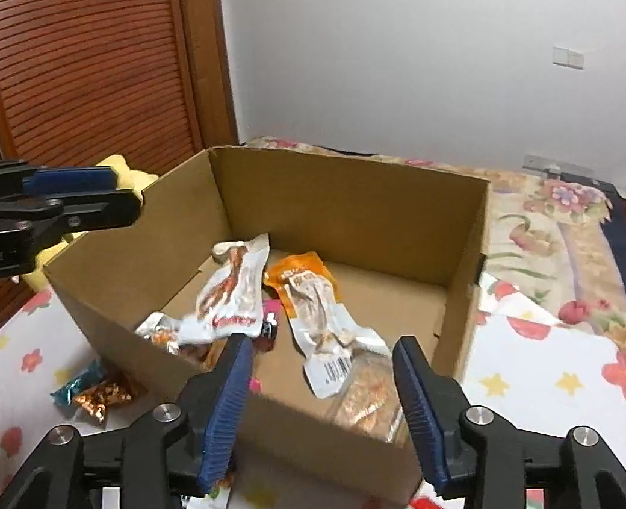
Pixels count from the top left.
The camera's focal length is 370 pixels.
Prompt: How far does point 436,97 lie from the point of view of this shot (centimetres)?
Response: 177.1 cm

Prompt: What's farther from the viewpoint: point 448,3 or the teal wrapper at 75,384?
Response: point 448,3

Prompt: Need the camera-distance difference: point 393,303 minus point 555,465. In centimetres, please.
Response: 29.7 cm

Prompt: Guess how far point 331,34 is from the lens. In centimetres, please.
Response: 178.3 cm

